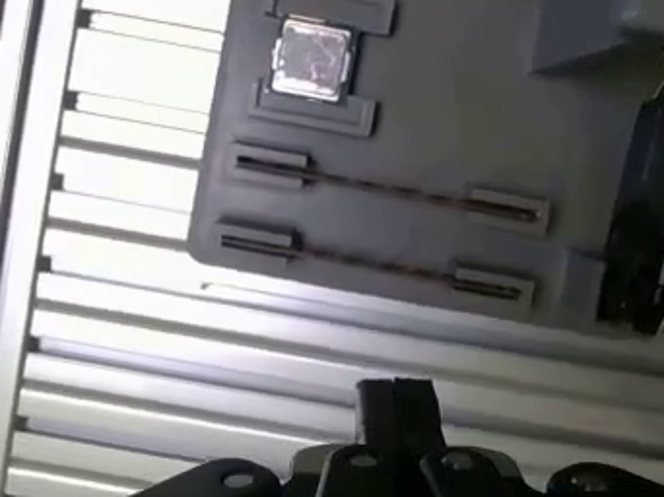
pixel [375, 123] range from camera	35.3 cm.
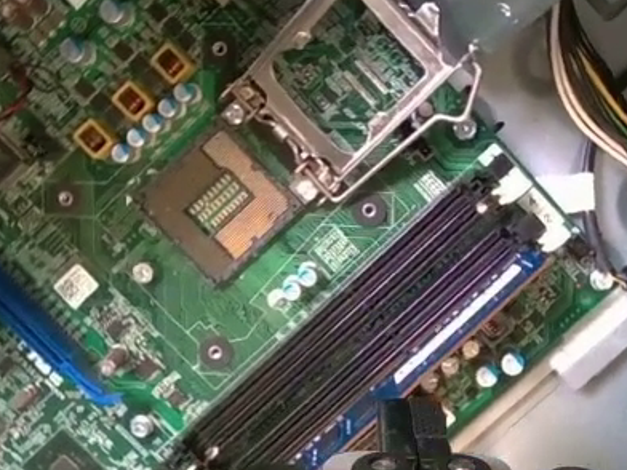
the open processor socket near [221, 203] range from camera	22.3 cm.
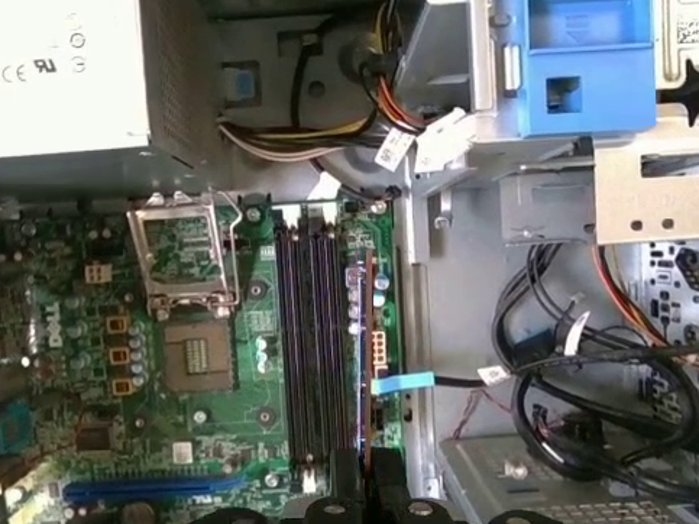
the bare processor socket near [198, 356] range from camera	32.9 cm.
